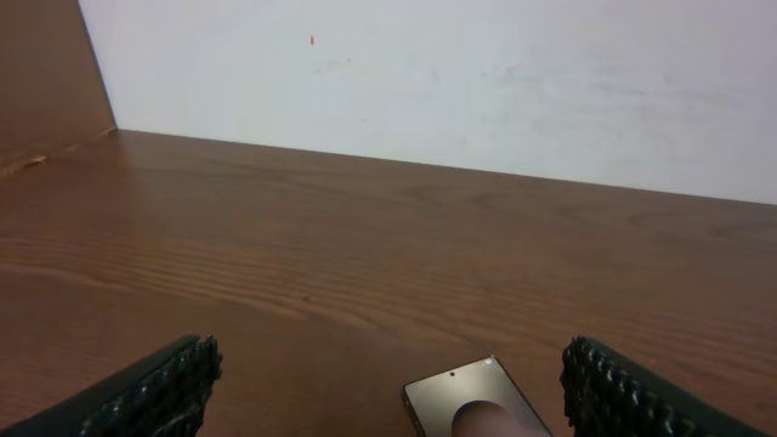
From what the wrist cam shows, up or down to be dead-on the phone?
down

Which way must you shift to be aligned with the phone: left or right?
right

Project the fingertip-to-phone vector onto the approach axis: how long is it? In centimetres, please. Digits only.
11.2

